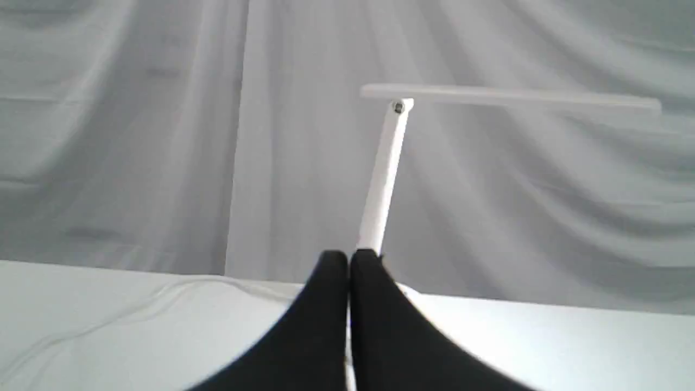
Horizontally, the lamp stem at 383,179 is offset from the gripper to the right.
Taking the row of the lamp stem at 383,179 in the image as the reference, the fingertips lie below it.
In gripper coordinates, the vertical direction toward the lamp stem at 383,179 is down.
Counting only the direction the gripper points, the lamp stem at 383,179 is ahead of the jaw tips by 42.2 cm.
